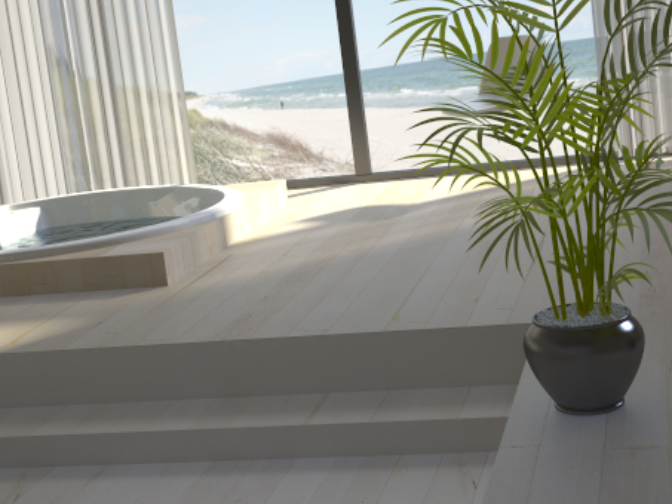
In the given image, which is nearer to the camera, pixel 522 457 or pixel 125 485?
pixel 522 457

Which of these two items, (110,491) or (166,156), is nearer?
(110,491)

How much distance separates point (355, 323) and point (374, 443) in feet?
1.51

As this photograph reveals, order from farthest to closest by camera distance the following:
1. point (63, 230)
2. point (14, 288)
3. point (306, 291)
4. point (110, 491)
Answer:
point (63, 230)
point (14, 288)
point (306, 291)
point (110, 491)

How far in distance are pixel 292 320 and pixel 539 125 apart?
1458 millimetres

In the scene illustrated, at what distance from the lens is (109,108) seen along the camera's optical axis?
6.87 m

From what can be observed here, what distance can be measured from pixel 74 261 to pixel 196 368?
111 cm

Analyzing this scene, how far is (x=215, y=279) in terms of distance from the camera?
473 cm

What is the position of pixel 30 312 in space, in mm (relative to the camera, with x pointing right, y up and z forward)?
(-1059, -207, 4565)

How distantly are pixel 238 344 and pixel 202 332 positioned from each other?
185mm

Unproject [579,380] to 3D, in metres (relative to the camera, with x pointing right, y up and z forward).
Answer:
(0.51, -0.27, 2.74)

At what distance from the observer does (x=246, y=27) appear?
16.5m

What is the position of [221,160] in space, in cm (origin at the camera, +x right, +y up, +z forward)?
(-145, 116, 1669)

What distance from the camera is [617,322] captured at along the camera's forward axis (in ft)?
8.67

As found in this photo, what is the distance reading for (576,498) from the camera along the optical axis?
7.83 ft

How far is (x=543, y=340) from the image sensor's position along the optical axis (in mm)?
2767

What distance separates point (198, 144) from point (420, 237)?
11.8 metres

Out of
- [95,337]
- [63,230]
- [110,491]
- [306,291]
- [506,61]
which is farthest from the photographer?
[63,230]

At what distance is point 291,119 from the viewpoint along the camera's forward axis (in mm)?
16779

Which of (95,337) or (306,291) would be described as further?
(306,291)

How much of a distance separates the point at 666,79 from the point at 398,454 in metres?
3.31

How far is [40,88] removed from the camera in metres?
6.95

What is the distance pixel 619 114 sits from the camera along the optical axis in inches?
108
